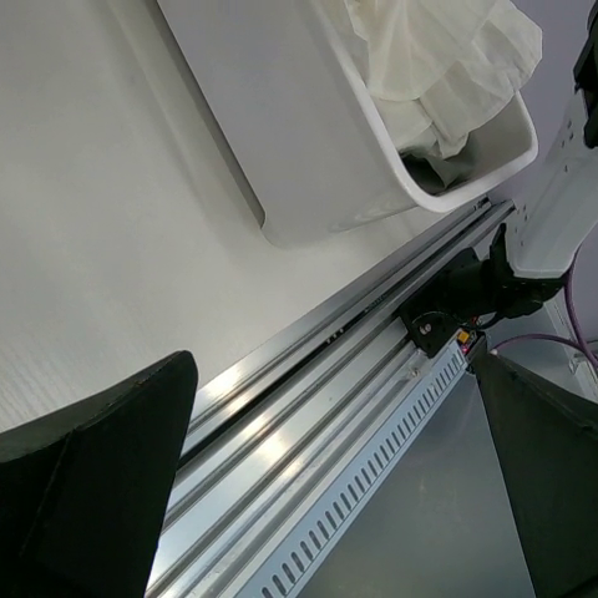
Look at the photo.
The white bin at (283, 86) has a depth from the camera of 327 mm.
To reach the white bin at (283, 86), the hand has to go left.
